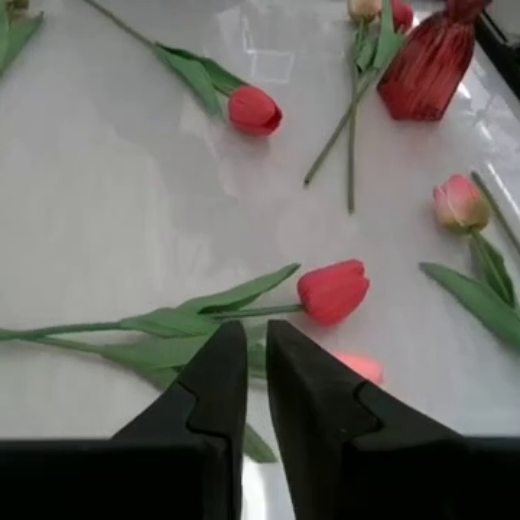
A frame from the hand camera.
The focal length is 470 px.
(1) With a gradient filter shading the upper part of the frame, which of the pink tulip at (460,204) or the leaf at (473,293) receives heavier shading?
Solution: the pink tulip
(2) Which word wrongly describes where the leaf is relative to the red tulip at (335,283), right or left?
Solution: left
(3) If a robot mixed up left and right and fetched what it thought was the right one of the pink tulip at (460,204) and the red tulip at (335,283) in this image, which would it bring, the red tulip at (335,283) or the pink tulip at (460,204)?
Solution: the red tulip
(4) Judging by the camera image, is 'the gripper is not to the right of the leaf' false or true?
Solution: true
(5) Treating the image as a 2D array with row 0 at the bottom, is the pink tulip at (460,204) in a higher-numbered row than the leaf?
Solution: yes
